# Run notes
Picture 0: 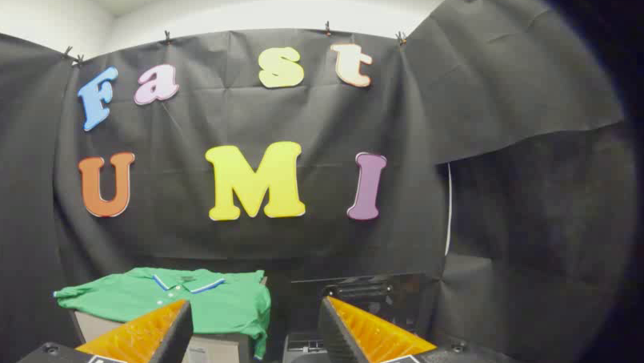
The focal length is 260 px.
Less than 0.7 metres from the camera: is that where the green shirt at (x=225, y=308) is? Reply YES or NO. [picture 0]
YES
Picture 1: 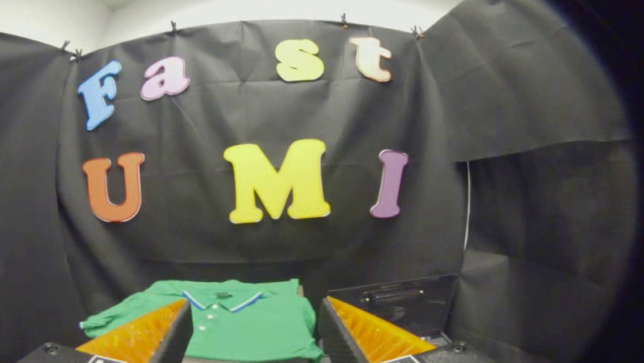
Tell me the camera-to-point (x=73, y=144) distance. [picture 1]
0.754 metres
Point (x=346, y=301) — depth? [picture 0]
0.610 metres
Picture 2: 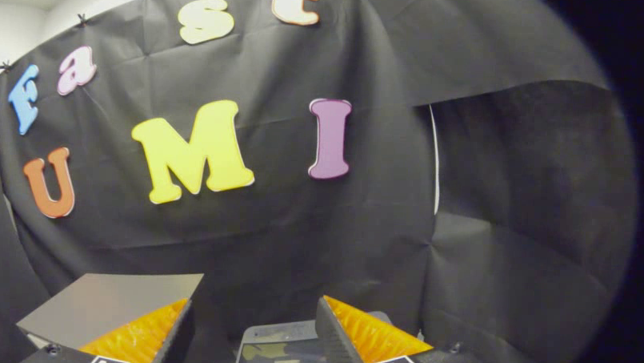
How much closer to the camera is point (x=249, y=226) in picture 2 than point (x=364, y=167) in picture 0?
0.243 metres
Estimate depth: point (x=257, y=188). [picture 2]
0.807 metres
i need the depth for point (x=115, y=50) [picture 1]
0.811 metres
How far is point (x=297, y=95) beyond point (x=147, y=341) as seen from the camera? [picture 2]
0.714 metres
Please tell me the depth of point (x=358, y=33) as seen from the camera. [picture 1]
1.059 metres
